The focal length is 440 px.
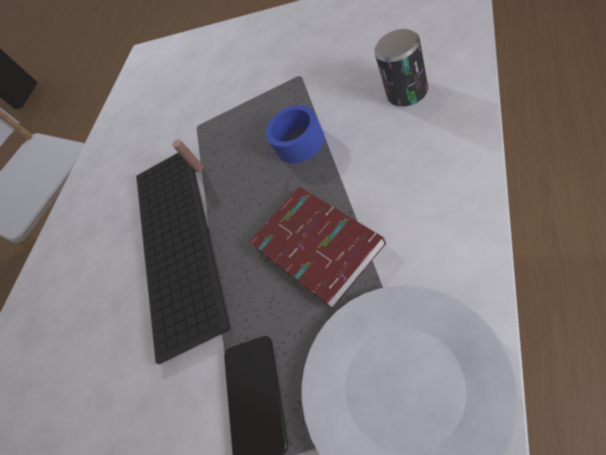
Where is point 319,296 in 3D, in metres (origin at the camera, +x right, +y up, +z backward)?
(0.023, -0.098, -0.628)

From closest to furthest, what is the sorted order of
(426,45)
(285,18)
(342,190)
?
(342,190) → (426,45) → (285,18)

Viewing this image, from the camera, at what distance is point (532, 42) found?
68.01 inches

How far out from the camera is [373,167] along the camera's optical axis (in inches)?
29.08

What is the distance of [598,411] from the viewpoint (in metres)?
1.072

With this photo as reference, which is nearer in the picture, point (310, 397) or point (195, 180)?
point (310, 397)

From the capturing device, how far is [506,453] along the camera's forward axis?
47.6 centimetres

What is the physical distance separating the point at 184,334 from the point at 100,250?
1.058 ft

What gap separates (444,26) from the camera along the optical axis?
850 millimetres

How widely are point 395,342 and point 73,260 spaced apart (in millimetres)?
679

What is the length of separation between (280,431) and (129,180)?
0.650 metres

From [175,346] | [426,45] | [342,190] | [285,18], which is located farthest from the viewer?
[285,18]

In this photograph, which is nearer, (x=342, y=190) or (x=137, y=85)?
(x=342, y=190)

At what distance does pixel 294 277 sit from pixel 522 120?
4.218 feet

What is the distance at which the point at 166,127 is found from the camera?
101.9cm

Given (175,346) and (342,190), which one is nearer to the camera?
(175,346)

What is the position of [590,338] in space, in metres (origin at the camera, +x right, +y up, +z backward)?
(0.755, -0.292, -1.154)

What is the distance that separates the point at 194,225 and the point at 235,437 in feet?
1.217

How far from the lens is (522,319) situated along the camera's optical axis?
1237 millimetres

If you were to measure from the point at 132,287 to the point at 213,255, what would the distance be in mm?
173

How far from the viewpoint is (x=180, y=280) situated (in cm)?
74.4

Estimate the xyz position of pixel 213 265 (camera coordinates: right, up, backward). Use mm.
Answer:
(-151, -63, -740)

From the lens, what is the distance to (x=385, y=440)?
52.0 centimetres
